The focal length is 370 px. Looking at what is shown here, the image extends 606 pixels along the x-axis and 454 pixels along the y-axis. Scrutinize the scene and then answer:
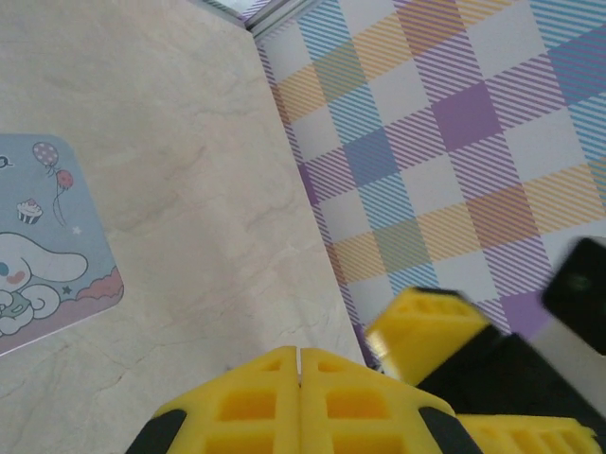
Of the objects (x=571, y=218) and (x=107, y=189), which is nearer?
(x=107, y=189)

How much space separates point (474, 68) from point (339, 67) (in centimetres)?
23.9

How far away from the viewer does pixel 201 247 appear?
17.55 inches

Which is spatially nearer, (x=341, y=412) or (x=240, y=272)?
(x=341, y=412)

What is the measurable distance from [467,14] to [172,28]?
45.8cm

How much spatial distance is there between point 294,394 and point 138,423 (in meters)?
0.324

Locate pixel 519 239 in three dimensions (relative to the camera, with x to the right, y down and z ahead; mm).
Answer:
(362, 19, 603)

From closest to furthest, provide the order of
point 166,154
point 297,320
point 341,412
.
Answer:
1. point 341,412
2. point 166,154
3. point 297,320

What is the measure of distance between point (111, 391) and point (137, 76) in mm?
348

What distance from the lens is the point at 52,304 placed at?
0.228 meters

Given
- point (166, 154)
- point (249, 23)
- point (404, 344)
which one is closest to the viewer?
point (404, 344)

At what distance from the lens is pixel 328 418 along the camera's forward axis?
0.199 ft

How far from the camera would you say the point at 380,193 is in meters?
0.703

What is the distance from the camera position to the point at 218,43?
608 millimetres

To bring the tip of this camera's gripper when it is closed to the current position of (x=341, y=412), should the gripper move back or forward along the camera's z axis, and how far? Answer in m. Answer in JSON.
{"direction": "back", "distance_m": 0.021}

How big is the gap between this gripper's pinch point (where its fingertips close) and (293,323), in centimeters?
46.9

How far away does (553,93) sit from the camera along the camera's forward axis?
1.810 feet

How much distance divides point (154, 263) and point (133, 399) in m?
0.130

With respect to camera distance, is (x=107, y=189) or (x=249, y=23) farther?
(x=249, y=23)

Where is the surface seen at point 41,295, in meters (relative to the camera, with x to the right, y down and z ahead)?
(-0.156, 0.041, 0.224)

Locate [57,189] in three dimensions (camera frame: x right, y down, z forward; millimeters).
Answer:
(-163, -26, 250)

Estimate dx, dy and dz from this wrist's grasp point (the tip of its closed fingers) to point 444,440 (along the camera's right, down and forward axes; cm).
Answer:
(2.1, -0.4, -3.8)

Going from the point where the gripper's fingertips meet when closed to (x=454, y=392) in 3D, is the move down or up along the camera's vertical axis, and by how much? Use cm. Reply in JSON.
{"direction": "down", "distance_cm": 5.2}

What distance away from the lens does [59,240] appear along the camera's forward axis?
24.1cm

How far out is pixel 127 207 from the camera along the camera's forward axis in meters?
0.378

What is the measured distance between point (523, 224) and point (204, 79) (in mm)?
548

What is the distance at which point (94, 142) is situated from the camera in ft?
1.208
